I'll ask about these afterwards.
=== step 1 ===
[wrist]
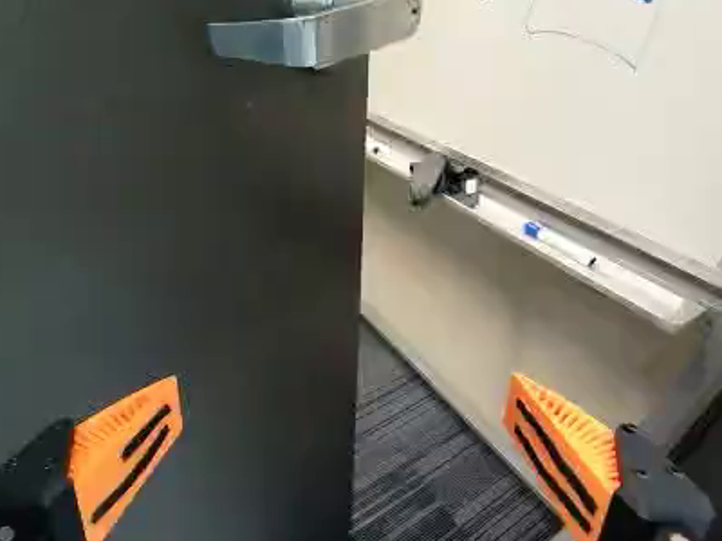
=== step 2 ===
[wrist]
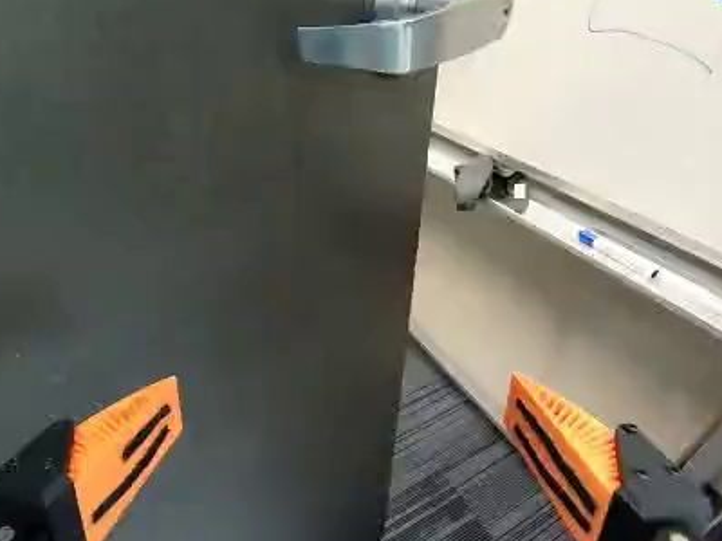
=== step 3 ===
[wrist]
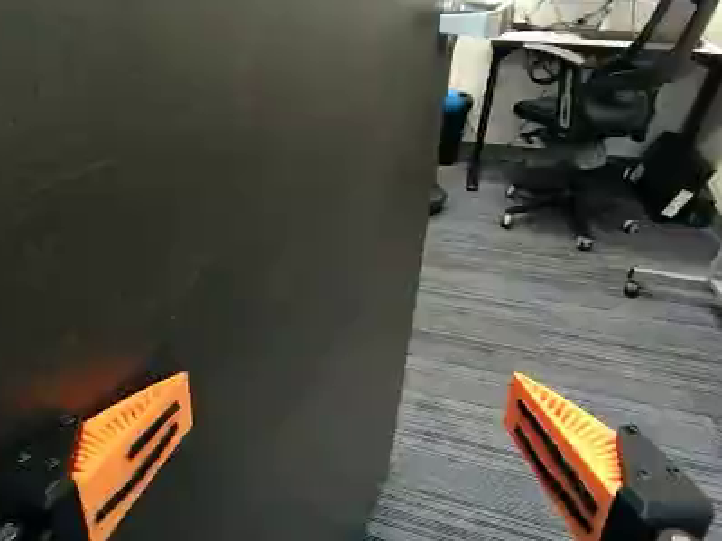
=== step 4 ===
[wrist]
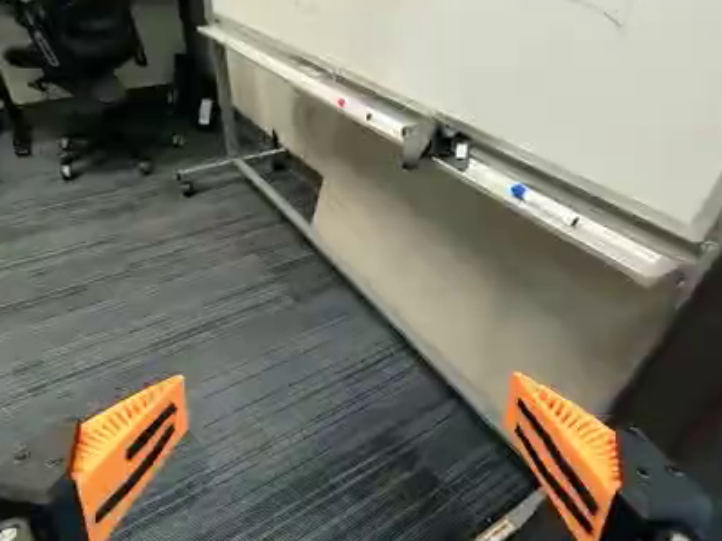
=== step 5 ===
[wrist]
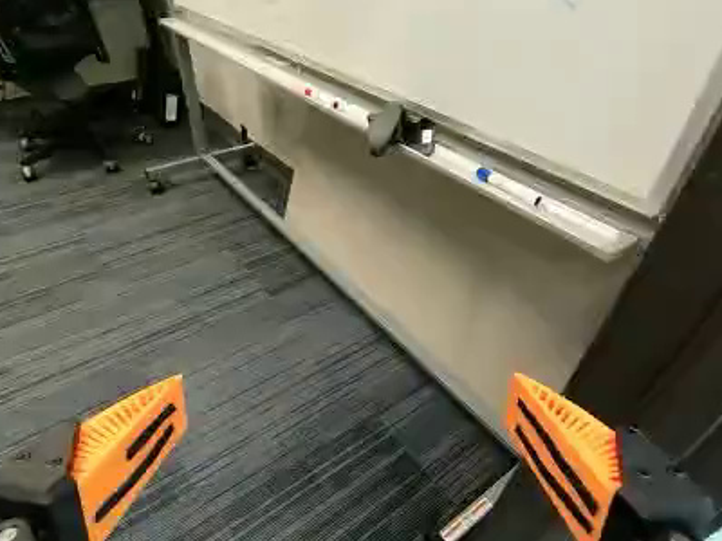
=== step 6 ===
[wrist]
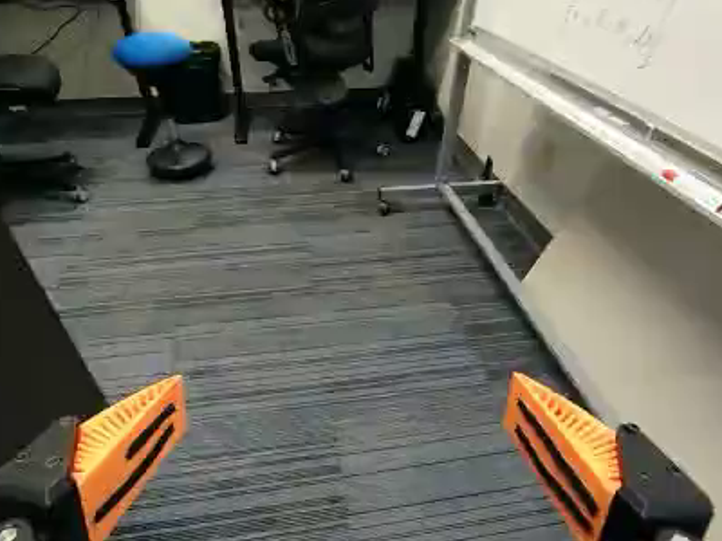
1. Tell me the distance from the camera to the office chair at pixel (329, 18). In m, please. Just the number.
1.835
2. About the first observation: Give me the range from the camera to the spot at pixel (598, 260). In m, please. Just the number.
0.650
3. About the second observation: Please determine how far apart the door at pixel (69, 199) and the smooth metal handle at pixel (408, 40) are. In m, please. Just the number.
0.165
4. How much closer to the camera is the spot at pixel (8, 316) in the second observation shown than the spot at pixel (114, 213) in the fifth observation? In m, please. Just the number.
1.694
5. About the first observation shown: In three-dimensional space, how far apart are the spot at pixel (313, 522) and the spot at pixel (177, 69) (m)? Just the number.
0.704
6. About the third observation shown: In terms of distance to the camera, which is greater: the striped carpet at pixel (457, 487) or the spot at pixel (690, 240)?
spot at pixel (690, 240)
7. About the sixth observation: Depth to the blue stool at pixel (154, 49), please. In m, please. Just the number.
1.772
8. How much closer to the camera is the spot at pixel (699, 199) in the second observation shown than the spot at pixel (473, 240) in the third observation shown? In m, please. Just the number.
1.574
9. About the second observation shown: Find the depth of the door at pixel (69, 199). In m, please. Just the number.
0.158
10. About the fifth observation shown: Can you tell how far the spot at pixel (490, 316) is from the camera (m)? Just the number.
1.103
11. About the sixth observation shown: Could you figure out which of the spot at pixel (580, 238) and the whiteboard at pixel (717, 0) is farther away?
spot at pixel (580, 238)
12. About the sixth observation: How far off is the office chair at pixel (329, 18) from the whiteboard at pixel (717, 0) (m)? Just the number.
1.472
